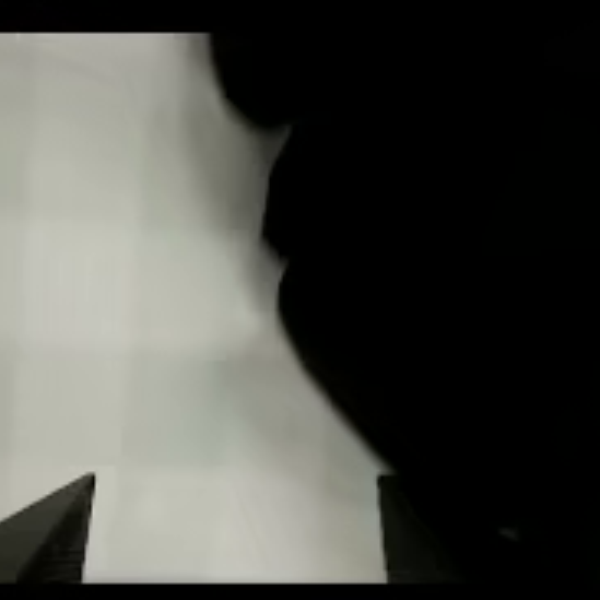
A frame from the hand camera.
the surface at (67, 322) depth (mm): 286
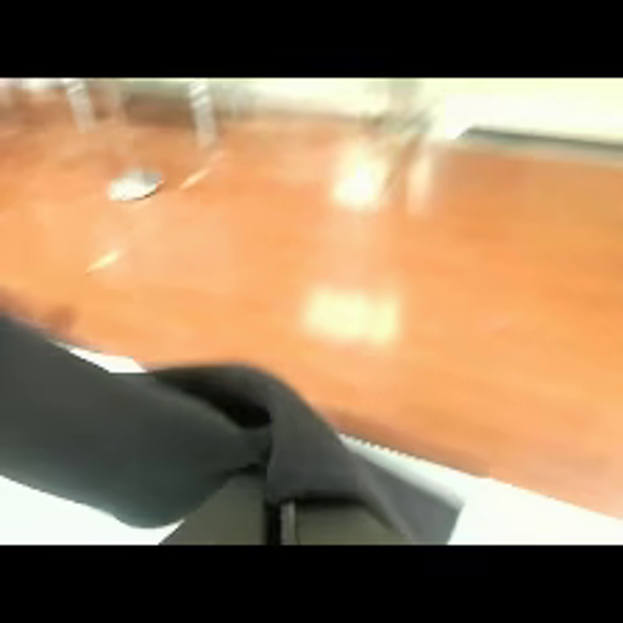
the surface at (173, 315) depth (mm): 1225
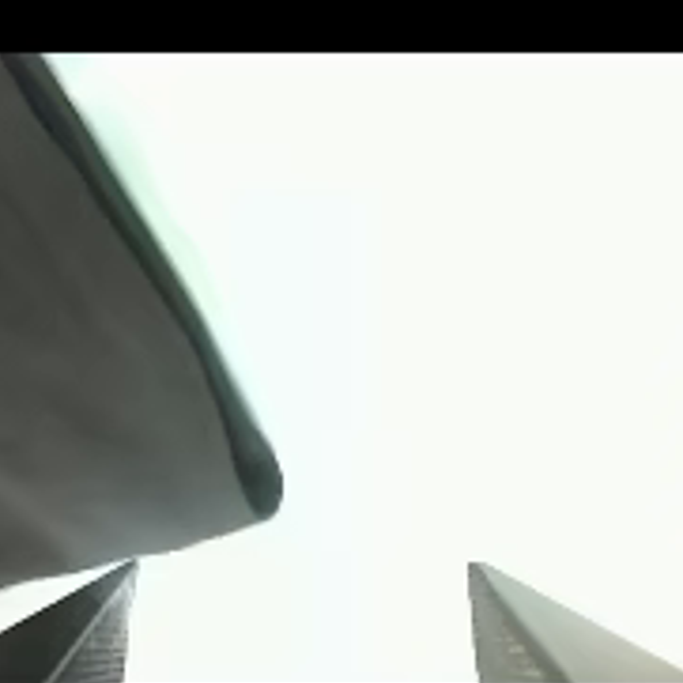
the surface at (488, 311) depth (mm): 191
